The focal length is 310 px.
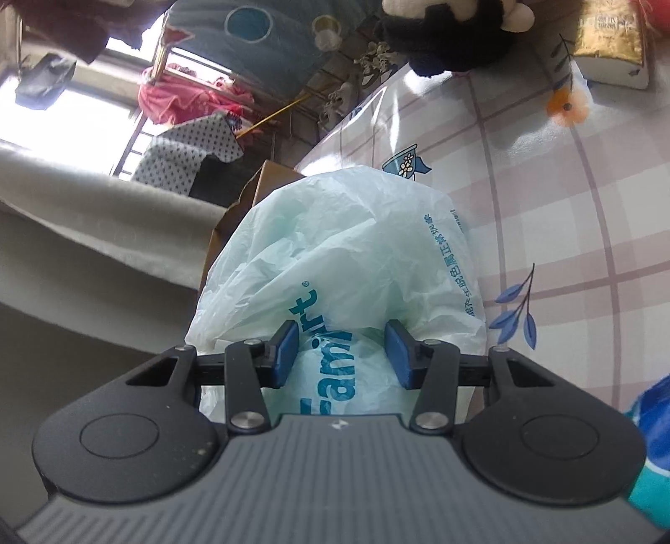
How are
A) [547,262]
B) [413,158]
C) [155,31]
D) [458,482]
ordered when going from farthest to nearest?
[155,31] → [413,158] → [547,262] → [458,482]

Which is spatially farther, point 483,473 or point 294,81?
point 294,81

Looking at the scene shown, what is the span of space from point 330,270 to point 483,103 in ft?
0.71

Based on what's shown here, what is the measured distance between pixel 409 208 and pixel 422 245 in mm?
21

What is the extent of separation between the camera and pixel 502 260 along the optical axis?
19.3cm

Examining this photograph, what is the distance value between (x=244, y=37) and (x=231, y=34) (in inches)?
2.61

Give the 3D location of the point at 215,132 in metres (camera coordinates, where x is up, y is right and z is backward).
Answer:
(0.532, -0.541, -1.205)

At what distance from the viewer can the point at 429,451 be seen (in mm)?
48

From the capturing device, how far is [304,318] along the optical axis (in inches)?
5.28

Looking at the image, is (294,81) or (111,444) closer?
(111,444)

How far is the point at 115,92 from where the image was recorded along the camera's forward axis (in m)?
1.51

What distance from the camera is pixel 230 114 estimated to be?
1635 millimetres

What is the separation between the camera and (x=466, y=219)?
0.744 ft

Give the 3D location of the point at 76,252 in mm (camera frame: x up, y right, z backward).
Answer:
(10, -830, -729)

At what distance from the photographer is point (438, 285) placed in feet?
0.49

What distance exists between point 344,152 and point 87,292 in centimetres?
88.4

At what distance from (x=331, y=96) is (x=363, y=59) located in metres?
0.27

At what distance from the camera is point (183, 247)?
0.91 m

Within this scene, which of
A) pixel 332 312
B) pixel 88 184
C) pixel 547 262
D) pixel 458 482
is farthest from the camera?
pixel 88 184

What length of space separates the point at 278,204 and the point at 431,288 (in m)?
0.09

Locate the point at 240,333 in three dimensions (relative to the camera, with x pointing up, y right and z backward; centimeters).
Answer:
(-3.4, -4.4, -13.1)

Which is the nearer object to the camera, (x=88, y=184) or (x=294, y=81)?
(x=88, y=184)

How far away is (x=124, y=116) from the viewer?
1.58 m
